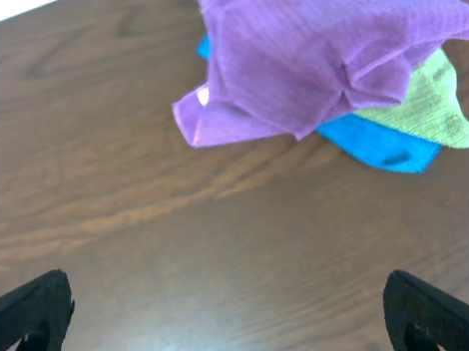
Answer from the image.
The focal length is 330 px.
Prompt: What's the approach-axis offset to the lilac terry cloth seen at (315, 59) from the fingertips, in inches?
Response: 11.0 inches from the fingertips.

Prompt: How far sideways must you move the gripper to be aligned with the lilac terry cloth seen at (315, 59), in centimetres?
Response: Roughly 9.3 centimetres right for the lilac terry cloth seen at (315, 59).

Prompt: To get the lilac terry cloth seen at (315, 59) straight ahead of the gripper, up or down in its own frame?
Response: For pointing at the lilac terry cloth seen at (315, 59), the required vertical shift in the end effector's frame is up.

